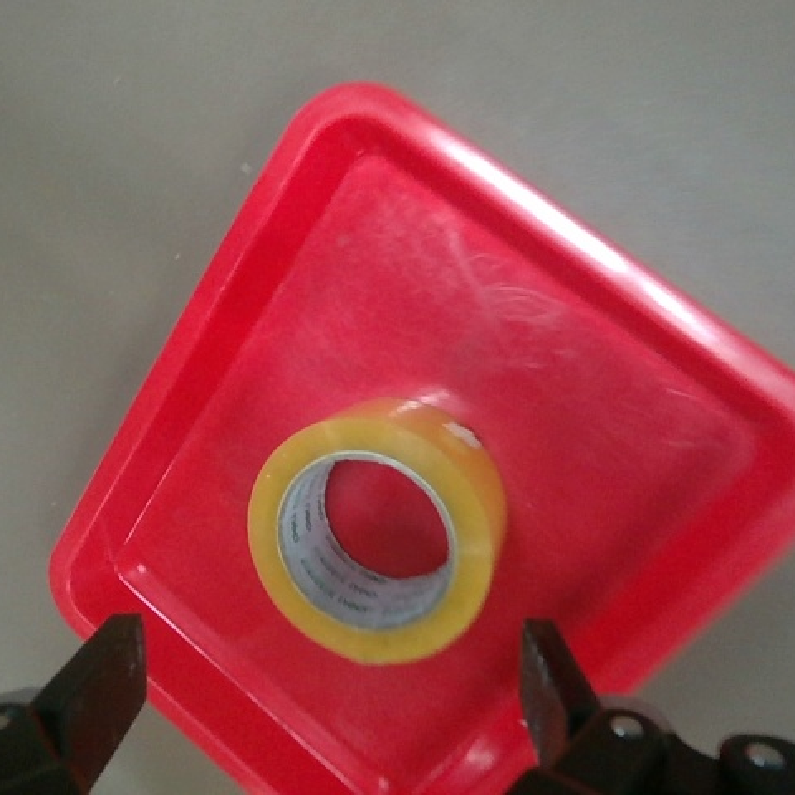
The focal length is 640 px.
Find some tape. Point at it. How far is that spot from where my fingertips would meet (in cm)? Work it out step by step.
Where the fingertips would meet: at (339, 633), depth ~ 16.4 cm
Tape: at (380, 620), depth ~ 29.0 cm
Forward = object depth - fingertip depth = 29.0 - 16.4 = 12.6 cm
Right of the fingertips ~ 1.0 cm
Down from the fingertips ~ 4.0 cm
Distance = sqrt(forward**2 + right**2 + down**2) = sqrt(12.6**2 + 1.0**2 + 4.0**2) = 13.3 cm
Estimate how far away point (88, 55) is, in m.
0.330
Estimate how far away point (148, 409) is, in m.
0.321
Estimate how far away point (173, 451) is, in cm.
35.1
